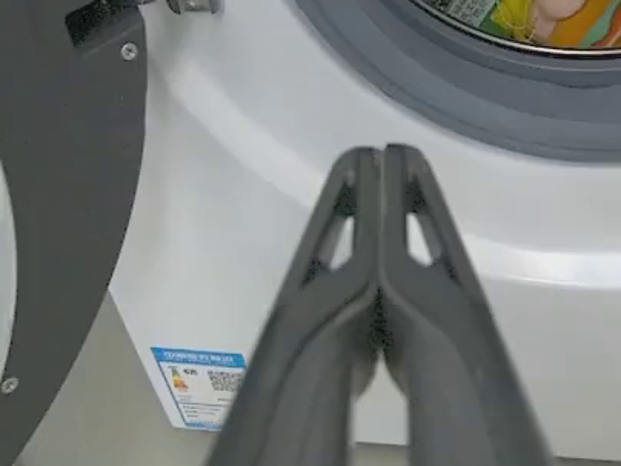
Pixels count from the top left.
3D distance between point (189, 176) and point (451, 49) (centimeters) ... 16.9
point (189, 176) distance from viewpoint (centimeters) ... 43.0
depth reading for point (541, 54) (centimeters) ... 44.0
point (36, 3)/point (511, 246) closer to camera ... point (36, 3)
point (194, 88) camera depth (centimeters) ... 39.6
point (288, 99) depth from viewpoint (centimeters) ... 40.3
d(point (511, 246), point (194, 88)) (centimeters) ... 20.4
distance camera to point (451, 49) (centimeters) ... 43.6
